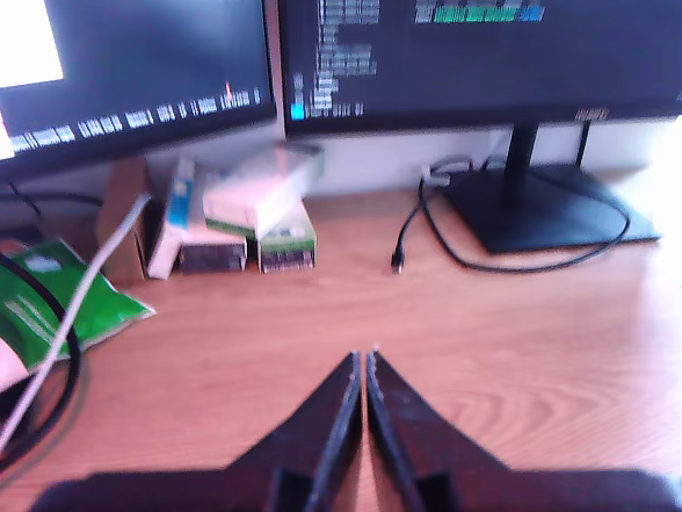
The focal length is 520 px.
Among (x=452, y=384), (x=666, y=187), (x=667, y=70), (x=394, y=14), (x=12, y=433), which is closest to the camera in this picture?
(x=12, y=433)

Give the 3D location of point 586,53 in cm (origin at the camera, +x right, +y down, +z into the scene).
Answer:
(20.5, -16.8, 43.8)

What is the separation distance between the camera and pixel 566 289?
0.438m

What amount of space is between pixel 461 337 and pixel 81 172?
15.48 inches

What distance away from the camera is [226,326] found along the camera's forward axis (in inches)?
15.29

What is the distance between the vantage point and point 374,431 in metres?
0.107

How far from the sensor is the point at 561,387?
34.6 centimetres

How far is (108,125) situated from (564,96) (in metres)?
0.366

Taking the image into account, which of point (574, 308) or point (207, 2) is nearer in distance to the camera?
point (207, 2)

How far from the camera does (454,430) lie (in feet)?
0.297

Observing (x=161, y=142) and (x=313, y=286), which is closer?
(x=161, y=142)

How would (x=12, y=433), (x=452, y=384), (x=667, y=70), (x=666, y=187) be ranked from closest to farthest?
(x=12, y=433) < (x=452, y=384) < (x=667, y=70) < (x=666, y=187)

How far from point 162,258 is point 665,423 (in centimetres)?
37.1

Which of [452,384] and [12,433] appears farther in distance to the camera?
[452,384]

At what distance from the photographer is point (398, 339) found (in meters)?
0.382

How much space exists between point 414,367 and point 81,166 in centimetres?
25.7

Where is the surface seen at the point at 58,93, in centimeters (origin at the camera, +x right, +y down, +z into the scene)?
(-16.8, -9.7, 31.6)

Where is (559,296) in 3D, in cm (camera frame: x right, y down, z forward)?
(17.9, 3.3, 43.0)

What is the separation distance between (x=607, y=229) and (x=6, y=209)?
584 mm

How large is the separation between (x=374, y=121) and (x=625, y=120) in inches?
9.23

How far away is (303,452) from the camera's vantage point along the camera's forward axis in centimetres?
8.5

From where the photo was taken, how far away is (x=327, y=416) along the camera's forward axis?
96 millimetres

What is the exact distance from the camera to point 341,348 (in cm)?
37.2
